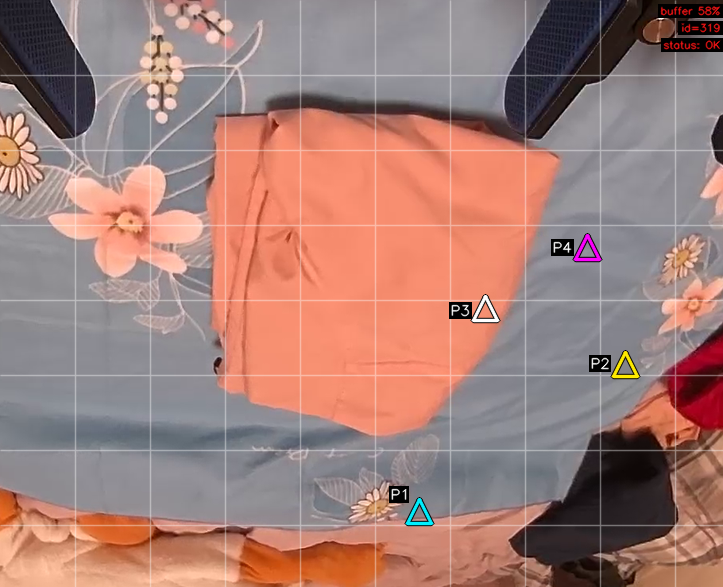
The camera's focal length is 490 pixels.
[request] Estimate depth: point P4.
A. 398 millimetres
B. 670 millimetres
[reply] A
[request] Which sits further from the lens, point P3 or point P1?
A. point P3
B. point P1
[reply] B
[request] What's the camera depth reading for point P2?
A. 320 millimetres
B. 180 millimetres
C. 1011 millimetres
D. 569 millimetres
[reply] D
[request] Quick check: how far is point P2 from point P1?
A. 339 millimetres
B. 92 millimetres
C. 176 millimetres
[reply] A
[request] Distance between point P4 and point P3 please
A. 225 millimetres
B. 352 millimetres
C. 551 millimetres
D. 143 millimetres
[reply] D
